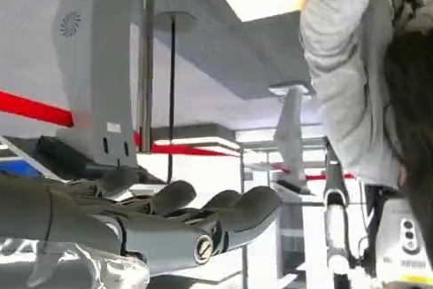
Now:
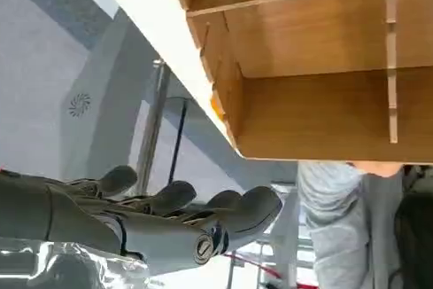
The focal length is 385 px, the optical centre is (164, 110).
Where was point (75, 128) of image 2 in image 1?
[70, 47]
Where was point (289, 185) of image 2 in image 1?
[285, 88]
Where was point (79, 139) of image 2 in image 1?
[75, 57]
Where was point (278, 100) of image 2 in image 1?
out of view
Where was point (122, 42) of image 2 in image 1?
out of view
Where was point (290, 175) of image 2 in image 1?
[285, 78]
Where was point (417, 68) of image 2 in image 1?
out of view
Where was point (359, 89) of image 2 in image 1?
out of view
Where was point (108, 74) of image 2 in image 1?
out of view
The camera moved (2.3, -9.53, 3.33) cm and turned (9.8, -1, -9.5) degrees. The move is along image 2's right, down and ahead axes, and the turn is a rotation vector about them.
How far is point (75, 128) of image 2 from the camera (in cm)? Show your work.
Match in image 1: (70, 47)
Lens distortion: small
Without the rotation = (70, 47) rotated by (-9.8, 1, 9.5) degrees = (85, 99)
Shift in y = 99 − 128 = -29 px
Pixels from centre = 99 − 110 = -11 px
Depth = (focal length × move down − pixels from centre × move ahead) ÷ shift = (385 × (-9.53) − (-11) × 3.33) ÷ (-29) = (-3669.05 − (-36.63)) ÷ (-29) = -3632.42 ÷ (-29) = 125.3 cm
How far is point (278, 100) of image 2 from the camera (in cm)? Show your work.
Match in image 1: out of view, so can't triangulate
Depth ≈ 27.4 cm
